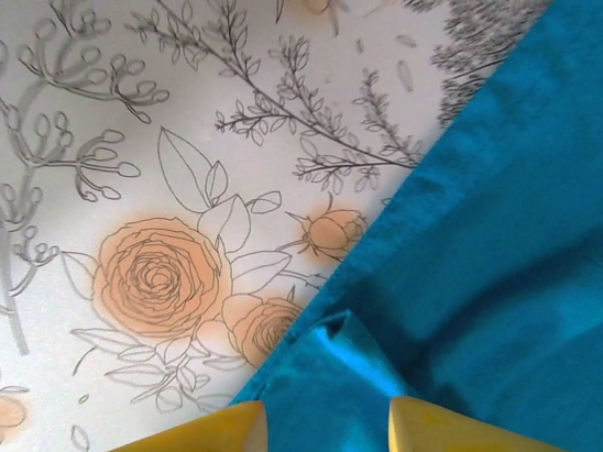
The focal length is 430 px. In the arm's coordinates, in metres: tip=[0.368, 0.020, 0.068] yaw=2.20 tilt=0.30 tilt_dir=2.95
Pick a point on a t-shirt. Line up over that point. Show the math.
T-shirt: at (335, 363)
Going straight down, the gripper lands at: (294, 336)
Error right in the image ≈ 0.013 m
Error up in the image ≈ -0.011 m
Image right, in the arm's axes = (cos(yaw), sin(yaw)) = (cos(2.20), sin(2.20)) = (-0.589, 0.808)
Image up, in the arm's axes = (-sin(yaw), cos(yaw)) = (-0.808, -0.589)
Move = error right × image right + error up × image up = 0.013 × (-0.589, 0.808) + (-0.011) × (-0.808, -0.589) = (0.001, 0.017) m
New position = tip + move = (0.368, 0.020) + (0.001, 0.017) = (0.369, 0.037) m
Length of the move = √(0.001² + 0.017²) = 0.017 m
Lined up to begin with (within 0.02 m)? 0.017 < 0.02, so yes
